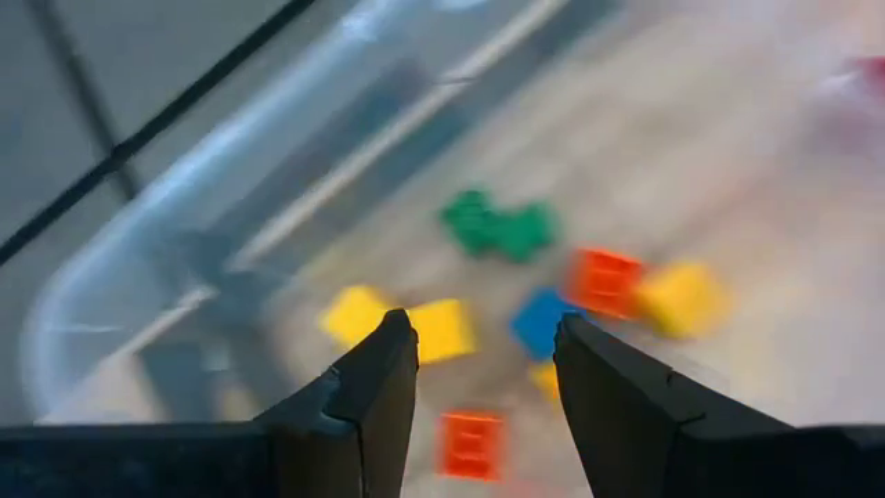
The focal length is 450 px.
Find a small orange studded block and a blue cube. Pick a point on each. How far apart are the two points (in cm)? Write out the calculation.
Small orange studded block: at (472, 429), depth ≈ 24.6 cm
Blue cube: at (539, 317), depth ≈ 23.6 cm
Offset across the image ≈ 7.2 cm
Depth offset = 24.6 - 23.6 = 1.0 cm
Total distance = √(offset across the image² + depth offset²) = √(7.2² + 1.0²) = 7.3 cm
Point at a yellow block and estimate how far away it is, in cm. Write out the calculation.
Location: (681, 296)
Edge pixels: (654, 323), (713, 277)
Size in pixels = √((713 - 654)² + (323 - 277)²) = 75 px
Real size ≈ 3.6 cm
Distance = focal length · real size / size in pixels = 450 · 3.6 / 75 = 21.6 cm
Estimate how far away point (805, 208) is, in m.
0.242
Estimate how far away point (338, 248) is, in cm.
30.3
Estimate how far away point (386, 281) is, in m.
0.291
